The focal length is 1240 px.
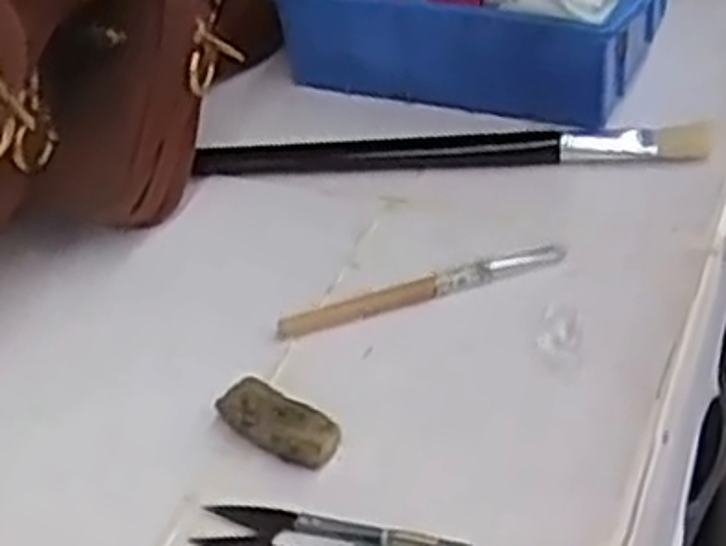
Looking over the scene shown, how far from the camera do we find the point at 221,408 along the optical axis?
49.5 cm

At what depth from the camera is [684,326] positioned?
503mm

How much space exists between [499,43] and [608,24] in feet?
0.183

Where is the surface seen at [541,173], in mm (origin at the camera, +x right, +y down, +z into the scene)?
(88, -49, 602)

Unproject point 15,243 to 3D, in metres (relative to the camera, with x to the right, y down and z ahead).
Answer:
(-0.166, -0.015, 0.610)

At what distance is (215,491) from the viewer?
1.566ft

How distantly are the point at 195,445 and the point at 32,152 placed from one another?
167 millimetres

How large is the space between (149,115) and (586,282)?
0.221 metres

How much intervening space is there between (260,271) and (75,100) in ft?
0.392

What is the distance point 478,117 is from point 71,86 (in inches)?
8.29

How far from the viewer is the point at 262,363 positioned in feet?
1.722

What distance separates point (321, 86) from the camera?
70.1 centimetres

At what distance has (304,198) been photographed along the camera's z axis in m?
0.617

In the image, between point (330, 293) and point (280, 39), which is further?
point (280, 39)

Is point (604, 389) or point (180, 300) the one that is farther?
point (180, 300)

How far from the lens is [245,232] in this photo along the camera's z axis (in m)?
0.601

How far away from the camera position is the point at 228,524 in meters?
0.459

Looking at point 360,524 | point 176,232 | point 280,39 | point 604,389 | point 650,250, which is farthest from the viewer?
point 280,39

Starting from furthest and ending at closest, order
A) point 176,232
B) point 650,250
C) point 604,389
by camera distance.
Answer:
point 176,232, point 650,250, point 604,389

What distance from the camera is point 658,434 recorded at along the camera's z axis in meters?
0.463

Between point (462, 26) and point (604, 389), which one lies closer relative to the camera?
point (604, 389)

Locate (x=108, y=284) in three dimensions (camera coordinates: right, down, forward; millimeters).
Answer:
(-117, 5, 587)

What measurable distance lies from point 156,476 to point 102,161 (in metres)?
0.178
